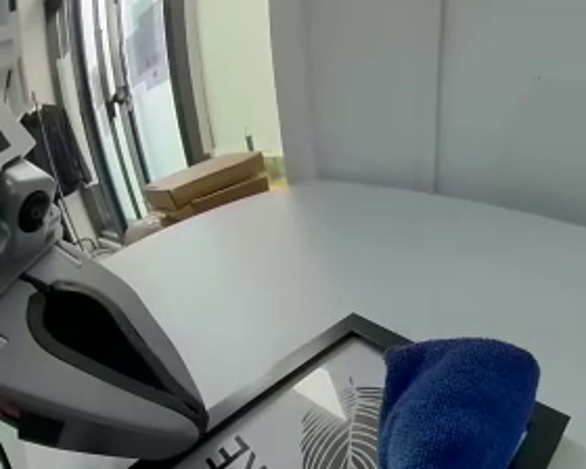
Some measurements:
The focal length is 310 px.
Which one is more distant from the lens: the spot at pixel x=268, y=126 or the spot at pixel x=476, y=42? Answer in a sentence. Looking at the spot at pixel x=268, y=126 and the spot at pixel x=476, y=42, the one further back is the spot at pixel x=268, y=126.
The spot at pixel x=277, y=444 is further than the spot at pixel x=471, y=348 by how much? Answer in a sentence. The spot at pixel x=277, y=444 is more remote from the camera than the spot at pixel x=471, y=348 by 3.9 cm.
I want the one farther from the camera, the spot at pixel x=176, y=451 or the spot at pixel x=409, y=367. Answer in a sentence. In terms of distance to the camera, between the spot at pixel x=176, y=451 and the spot at pixel x=409, y=367 the larger belongs to the spot at pixel x=176, y=451.
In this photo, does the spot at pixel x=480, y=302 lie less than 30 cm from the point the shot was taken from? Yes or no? Yes.
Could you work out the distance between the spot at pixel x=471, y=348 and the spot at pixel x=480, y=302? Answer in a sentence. A straight line from the spot at pixel x=471, y=348 to the spot at pixel x=480, y=302 would be 13.6 cm long.
